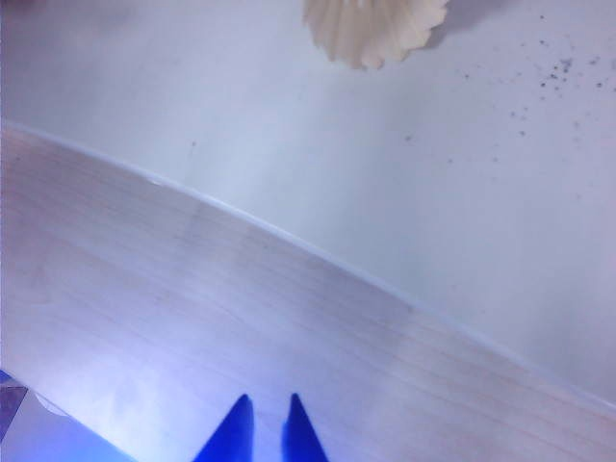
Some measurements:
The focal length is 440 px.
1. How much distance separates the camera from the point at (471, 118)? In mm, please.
188 mm
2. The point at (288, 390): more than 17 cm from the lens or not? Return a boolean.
true
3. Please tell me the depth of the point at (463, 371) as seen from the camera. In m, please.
0.217 m
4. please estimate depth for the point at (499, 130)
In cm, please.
18.3 cm
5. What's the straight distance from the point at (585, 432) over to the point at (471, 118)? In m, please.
0.149 m
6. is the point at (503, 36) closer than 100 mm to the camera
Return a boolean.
false
